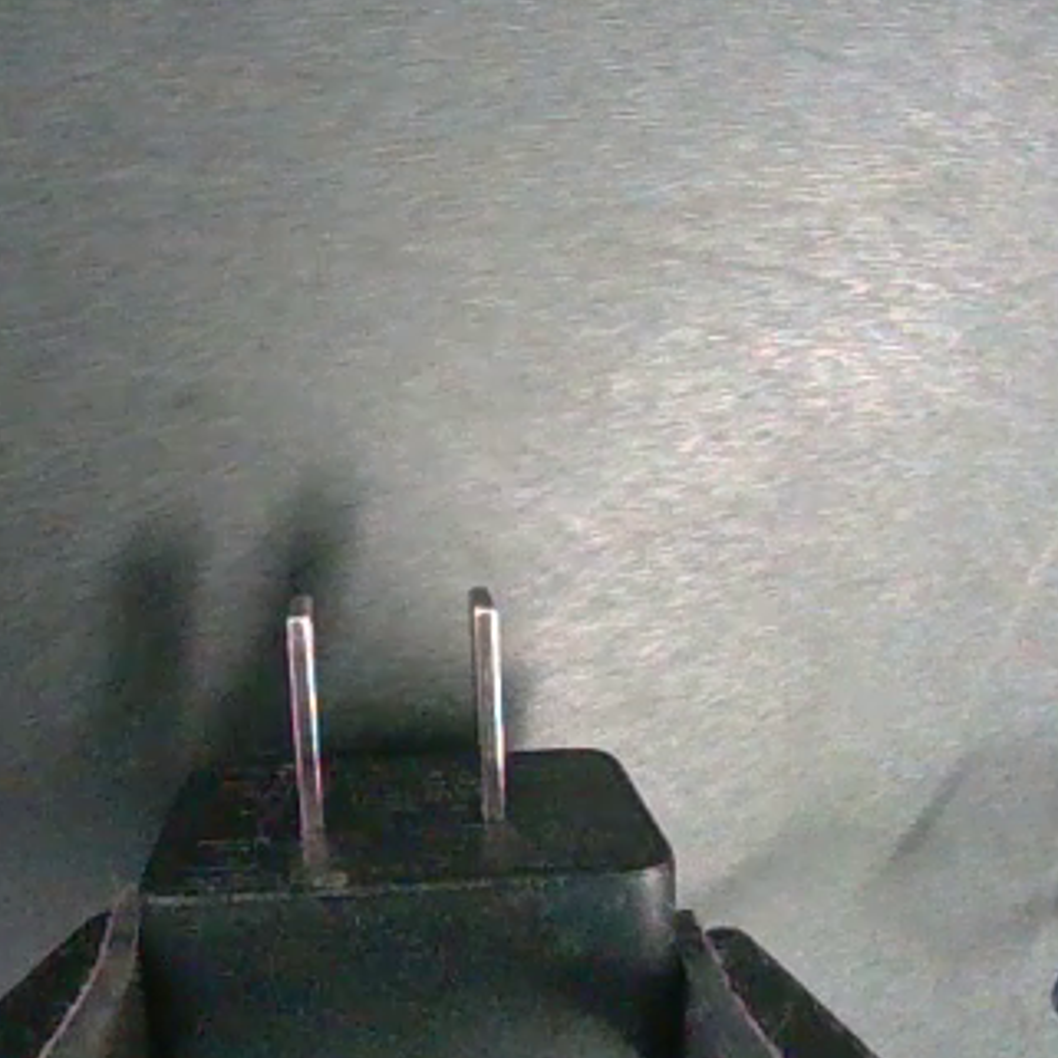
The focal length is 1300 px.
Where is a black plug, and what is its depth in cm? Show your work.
Location: (413, 960)
Opposite edges: (143, 961), (677, 954)
Size in the image = √((677 - 143)² + (961 - 954)²) = 534 px
Real size ≈ 3.5 cm
Depth = focal length · real size / size in the image = 1300 · 3.5 / 534 = 8.5 cm
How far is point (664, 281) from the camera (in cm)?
10.6
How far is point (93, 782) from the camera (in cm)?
10.4
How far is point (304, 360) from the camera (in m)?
0.100
